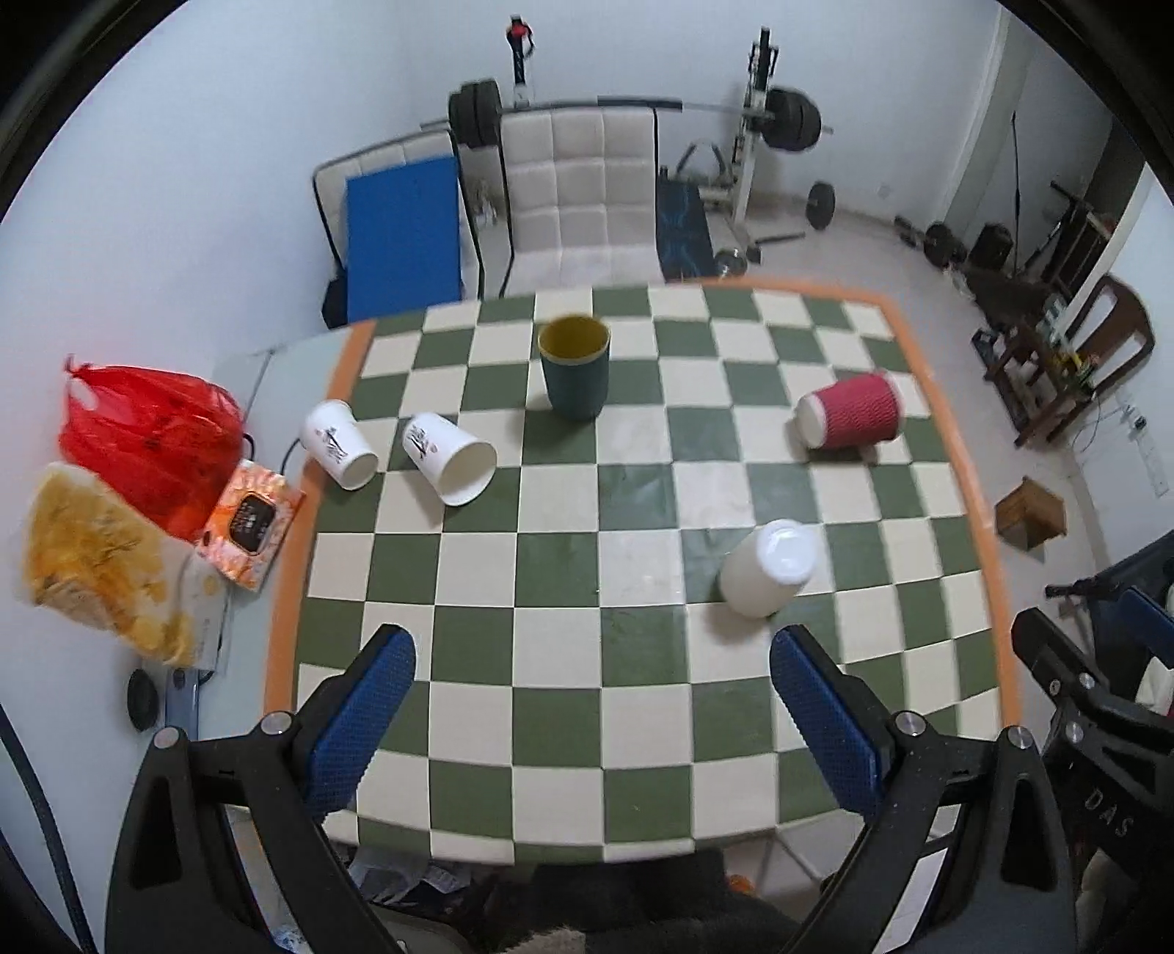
If the photo were flipped vertically, which side would the red ribbed cup at [852, 419] be on, left or right?
a: left b: right
b

Hit the white cup at [769, 573] from its right side, as seen in the image: would it move toward the picture's middle?
a: no b: yes
b

To help a person at the camera spot the red ribbed cup at [852, 419], should I tell them it's right or left of the dark green cup at [574, 364]?
a: right b: left
a

If the white cup at [769, 573] and the orange packet at [252, 520] traded places, would the white cup at [769, 573] end up to the left or right of the orange packet at [252, 520]?
a: right b: left
b

